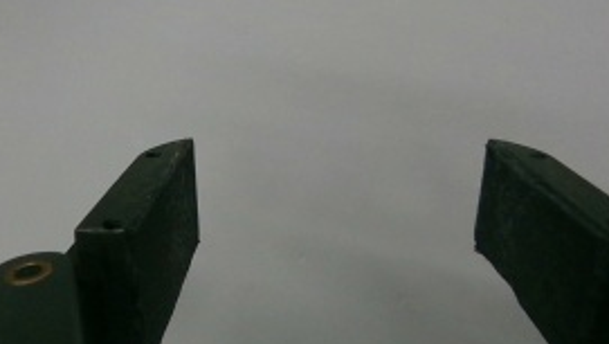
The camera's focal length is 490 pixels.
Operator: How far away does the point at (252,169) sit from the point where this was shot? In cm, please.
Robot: 14.7
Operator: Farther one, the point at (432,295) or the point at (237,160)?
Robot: point at (237,160)
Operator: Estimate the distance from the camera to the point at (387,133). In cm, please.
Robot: 15.5
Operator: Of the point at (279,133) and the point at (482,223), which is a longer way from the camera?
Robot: point at (279,133)
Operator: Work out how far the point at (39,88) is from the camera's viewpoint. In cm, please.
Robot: 16.5
